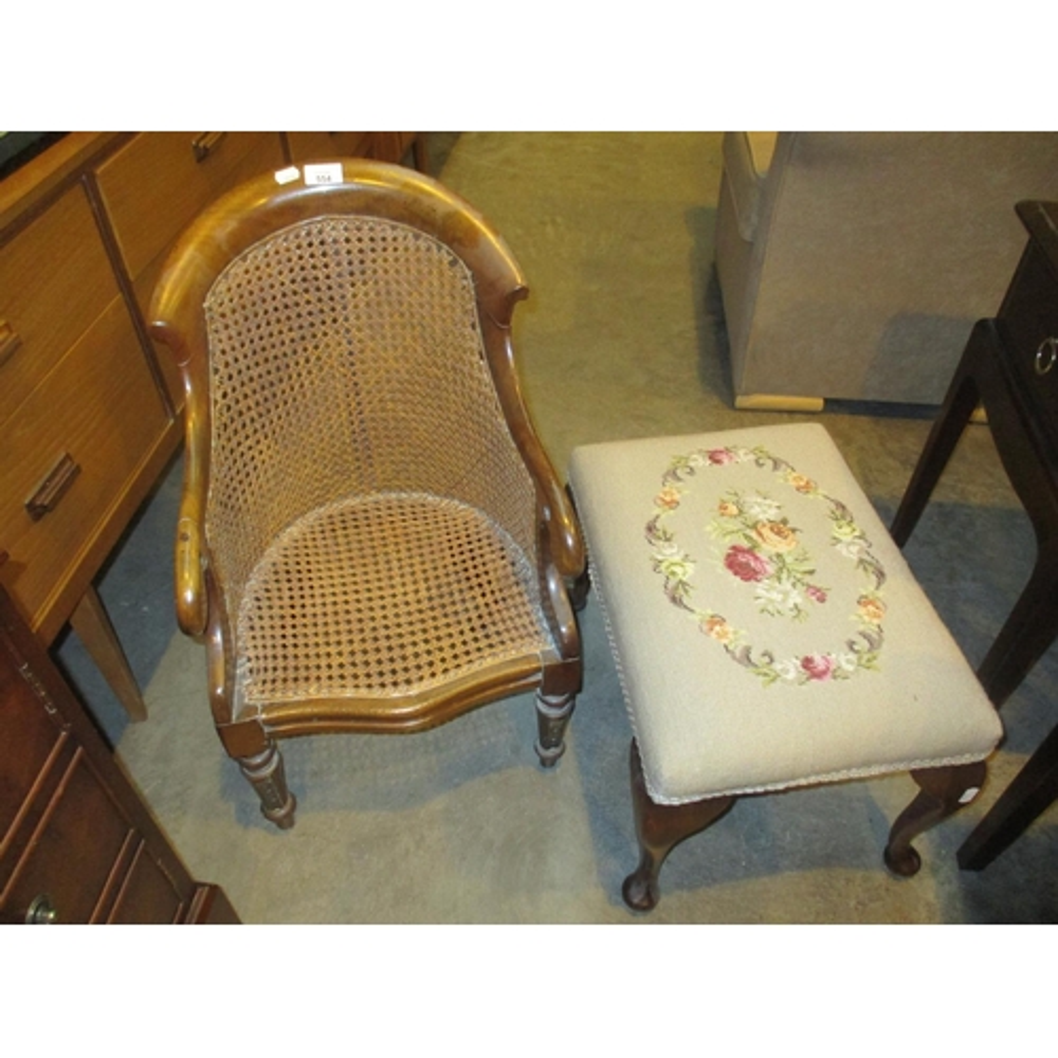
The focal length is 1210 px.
Looking at the wooden chair frame and the dark wood table leg located at (942,434), the one further back is the dark wood table leg.
Seen from the camera, the upholstered stool located at (769,635) lies at a depth of 138 cm.
The scene depth at the point at (754,151) is 215 cm.
